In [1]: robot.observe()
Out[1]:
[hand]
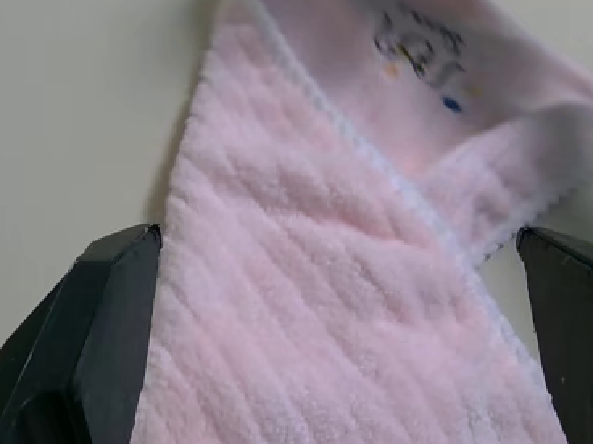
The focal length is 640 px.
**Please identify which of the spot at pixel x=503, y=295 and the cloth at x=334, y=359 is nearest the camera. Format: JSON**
{"answer": "cloth at x=334, y=359"}

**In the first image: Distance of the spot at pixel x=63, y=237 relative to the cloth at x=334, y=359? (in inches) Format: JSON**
{"answer_in": 4.4}

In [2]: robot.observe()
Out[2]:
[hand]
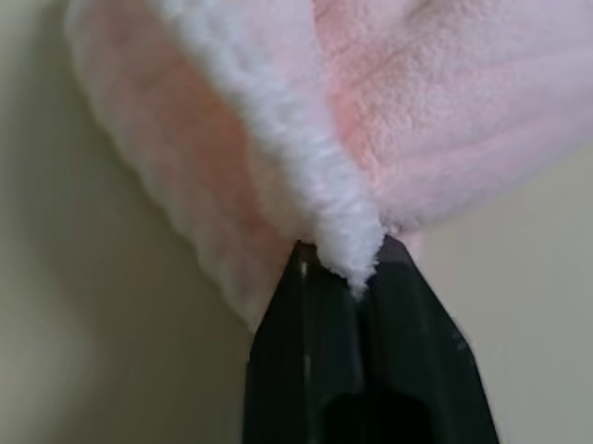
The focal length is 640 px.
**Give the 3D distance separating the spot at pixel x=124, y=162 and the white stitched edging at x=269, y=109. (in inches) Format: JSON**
{"answer_in": 1.4}

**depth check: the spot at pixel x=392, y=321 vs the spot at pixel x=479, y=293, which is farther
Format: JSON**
{"answer": "spot at pixel x=479, y=293"}

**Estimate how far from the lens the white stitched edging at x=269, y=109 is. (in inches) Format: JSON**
{"answer_in": 4.6}

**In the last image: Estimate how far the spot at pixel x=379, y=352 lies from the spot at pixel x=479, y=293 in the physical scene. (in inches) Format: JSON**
{"answer_in": 2.2}

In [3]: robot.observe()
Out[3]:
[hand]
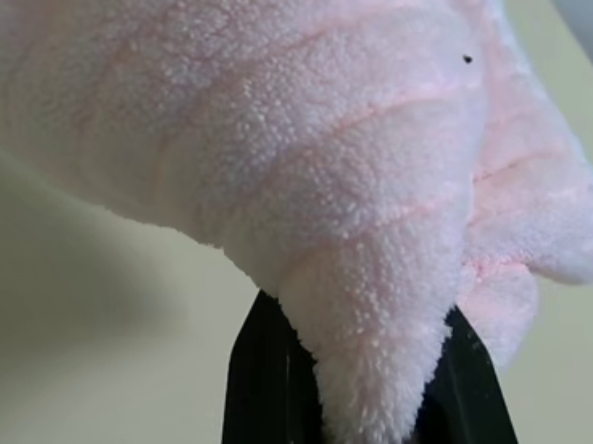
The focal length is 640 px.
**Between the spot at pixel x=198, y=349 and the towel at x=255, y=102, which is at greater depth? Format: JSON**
{"answer": "spot at pixel x=198, y=349"}

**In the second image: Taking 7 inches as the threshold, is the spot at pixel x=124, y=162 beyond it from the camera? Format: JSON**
{"answer": false}

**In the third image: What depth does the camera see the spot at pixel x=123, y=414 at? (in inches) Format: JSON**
{"answer_in": 8.6}

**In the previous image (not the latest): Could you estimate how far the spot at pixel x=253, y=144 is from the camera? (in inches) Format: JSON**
{"answer_in": 4.6}

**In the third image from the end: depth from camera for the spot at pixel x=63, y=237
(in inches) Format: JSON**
{"answer_in": 9.5}

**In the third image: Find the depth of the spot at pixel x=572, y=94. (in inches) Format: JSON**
{"answer_in": 29.3}

